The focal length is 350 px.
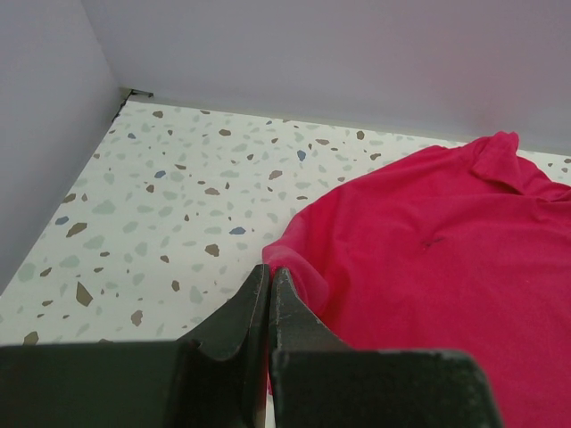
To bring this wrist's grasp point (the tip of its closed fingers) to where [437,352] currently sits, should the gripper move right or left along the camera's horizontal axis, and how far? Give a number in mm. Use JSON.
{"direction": "right", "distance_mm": 22}

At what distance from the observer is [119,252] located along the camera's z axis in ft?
1.331

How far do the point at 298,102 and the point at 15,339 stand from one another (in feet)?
1.555

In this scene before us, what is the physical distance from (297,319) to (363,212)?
37.3 cm

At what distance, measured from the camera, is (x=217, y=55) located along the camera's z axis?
1.697 feet

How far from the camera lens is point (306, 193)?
18.31 inches

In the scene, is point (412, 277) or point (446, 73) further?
point (446, 73)

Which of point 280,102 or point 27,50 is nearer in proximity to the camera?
point 27,50

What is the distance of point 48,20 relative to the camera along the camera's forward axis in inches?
16.90

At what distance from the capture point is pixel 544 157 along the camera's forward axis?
1.711 feet

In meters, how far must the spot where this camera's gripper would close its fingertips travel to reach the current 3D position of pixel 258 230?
0.284

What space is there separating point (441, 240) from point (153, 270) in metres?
0.344

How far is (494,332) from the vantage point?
14.41 inches

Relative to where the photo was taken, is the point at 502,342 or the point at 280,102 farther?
the point at 280,102

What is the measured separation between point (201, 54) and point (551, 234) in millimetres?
542

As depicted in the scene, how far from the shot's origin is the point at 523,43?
0.436 m

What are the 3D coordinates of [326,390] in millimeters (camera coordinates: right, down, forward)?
(3, 16, 31)

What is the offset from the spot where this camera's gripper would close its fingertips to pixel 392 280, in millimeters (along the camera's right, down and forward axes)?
(123, 48, 247)

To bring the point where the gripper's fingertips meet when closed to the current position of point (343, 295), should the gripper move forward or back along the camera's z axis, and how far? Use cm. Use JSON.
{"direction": "forward", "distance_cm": 23.1}

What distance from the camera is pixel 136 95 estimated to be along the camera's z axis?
0.590 m

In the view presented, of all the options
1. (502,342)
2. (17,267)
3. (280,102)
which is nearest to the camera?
(502,342)

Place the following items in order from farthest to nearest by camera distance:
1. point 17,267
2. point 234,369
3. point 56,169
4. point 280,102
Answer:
point 280,102 > point 56,169 > point 17,267 > point 234,369

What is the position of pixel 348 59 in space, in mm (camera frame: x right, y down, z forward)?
(81, -223, 490)

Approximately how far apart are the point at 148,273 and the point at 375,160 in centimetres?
33.9

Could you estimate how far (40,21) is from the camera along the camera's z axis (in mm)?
419

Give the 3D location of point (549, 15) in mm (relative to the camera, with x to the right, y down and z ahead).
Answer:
(305, -238, 407)

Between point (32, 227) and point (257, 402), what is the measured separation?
0.473 metres
